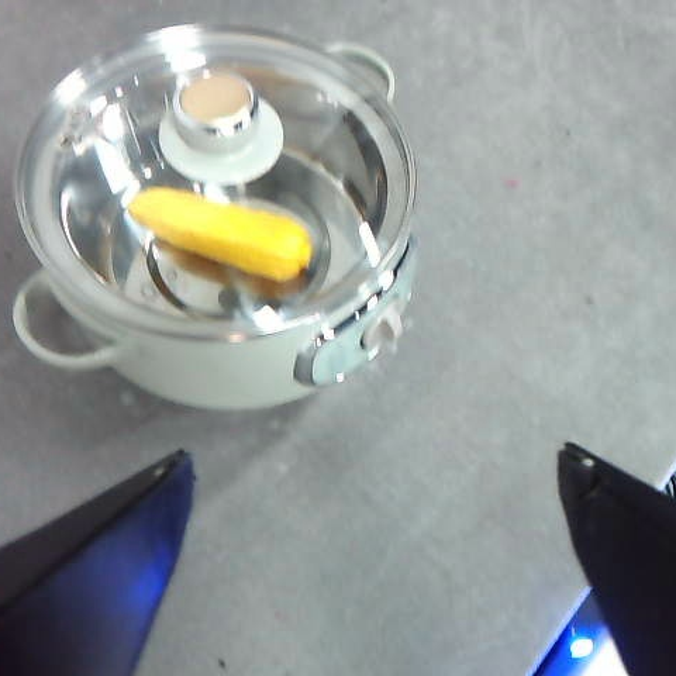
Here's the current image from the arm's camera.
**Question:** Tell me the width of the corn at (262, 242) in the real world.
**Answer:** About 3.8 cm.

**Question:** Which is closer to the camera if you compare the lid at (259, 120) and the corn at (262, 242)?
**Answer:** The lid.

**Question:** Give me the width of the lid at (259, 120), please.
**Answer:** About 24.0 cm.

